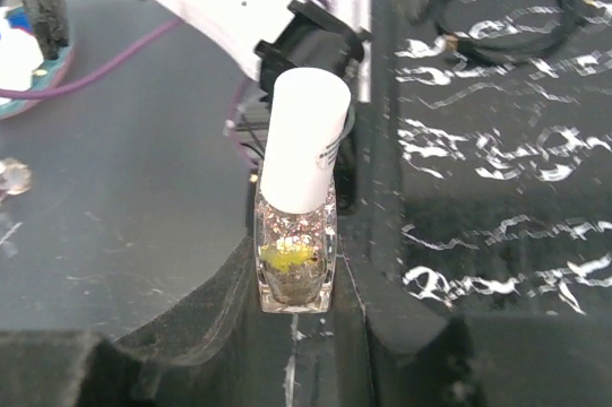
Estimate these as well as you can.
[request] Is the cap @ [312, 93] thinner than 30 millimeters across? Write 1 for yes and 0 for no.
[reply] 1
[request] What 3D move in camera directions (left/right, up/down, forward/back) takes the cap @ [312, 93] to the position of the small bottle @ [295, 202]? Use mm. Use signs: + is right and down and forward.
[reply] -4, 23, 15
